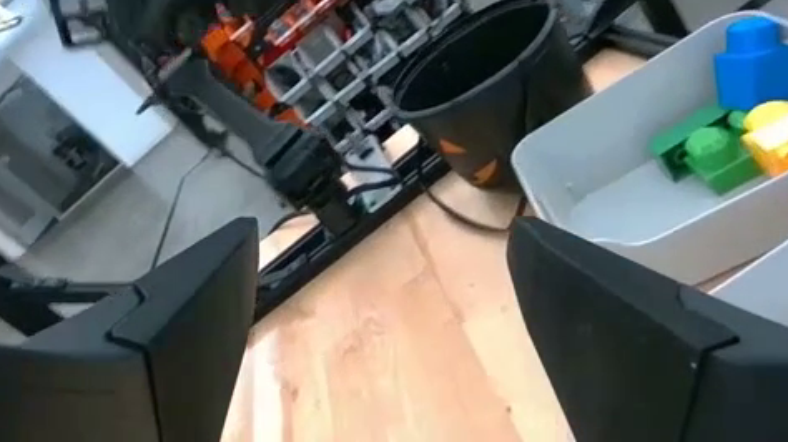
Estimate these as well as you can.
If a pan meant to centre the blue block at column 757, row 70 went the right way but far too far, which edge of the view would the blue block at column 757, row 70 drift toward, left or right?
[A] right
[B] left

B

Suppose the picture is rotated 180 degrees. Which side of the gripper would the blue block at column 757, row 70 then be on, left or right?
[A] right
[B] left

B

If the photo were rotated a quarter turn clockwise, would the yellow plastic block at column 783, row 143 end up nearer the top or bottom?
[A] top
[B] bottom

B

Right or left: which direction should I push the yellow plastic block at column 783, row 143 to close its gap with the photo's centre line?
[A] left
[B] right

A

